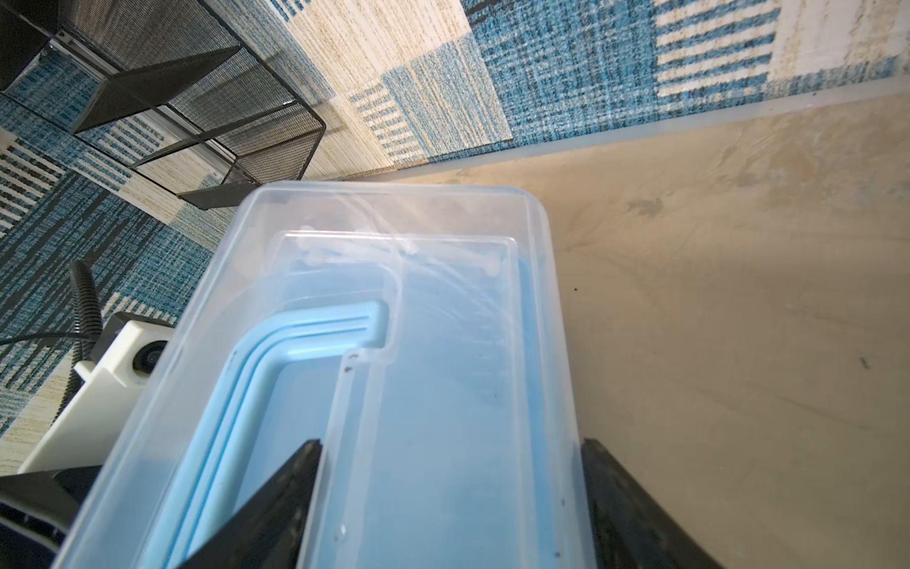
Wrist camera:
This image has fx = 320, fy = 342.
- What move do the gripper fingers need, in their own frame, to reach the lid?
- 55mm left, 12mm up, 51mm forward
